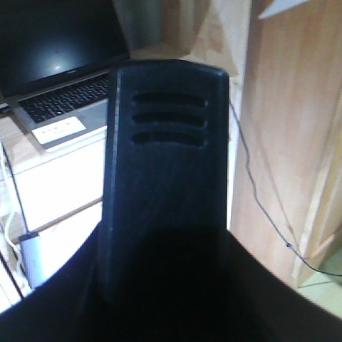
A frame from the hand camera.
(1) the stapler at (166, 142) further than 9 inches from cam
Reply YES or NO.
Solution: NO
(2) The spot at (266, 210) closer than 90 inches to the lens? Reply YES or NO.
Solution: YES
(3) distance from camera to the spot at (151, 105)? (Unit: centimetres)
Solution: 9.4 centimetres
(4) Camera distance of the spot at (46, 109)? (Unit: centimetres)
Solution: 64.9 centimetres
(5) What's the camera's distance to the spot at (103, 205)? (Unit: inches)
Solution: 3.7 inches
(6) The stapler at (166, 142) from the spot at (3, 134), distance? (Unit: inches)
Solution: 23.3 inches
